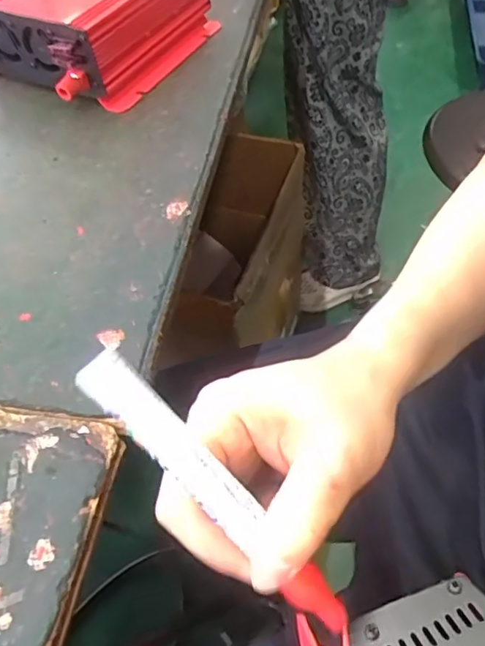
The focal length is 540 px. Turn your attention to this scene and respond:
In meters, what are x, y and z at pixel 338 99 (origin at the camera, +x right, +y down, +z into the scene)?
(0.158, -0.369, 0.868)

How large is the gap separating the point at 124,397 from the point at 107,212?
20.5cm

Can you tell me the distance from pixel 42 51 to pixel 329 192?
67.7cm

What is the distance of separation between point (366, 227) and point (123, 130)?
0.717 metres

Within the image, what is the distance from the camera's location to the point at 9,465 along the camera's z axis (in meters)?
0.258

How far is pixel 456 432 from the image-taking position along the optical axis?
37.1 centimetres

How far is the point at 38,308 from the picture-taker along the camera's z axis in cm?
31.1

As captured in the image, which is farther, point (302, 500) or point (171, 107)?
point (171, 107)

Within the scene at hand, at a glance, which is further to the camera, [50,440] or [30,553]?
[50,440]

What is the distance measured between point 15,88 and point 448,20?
5.932 ft

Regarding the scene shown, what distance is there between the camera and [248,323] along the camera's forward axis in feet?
2.853

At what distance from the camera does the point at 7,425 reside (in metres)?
0.273

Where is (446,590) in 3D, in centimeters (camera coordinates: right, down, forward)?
(7.9, 10.3, 21.3)

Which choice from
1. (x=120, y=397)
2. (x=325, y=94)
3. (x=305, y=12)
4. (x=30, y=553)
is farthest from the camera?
(x=325, y=94)

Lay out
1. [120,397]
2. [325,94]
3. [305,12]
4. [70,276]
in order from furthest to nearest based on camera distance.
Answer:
[325,94] → [305,12] → [70,276] → [120,397]

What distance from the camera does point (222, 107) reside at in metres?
0.420

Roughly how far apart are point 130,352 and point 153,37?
0.296m

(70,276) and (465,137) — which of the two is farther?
(465,137)

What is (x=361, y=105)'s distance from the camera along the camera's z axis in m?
0.898

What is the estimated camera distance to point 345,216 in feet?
3.360

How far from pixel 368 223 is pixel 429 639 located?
912 mm

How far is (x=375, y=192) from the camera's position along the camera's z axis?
3.250 feet

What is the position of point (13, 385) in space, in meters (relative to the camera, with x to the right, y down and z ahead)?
(-0.118, 0.032, 0.282)
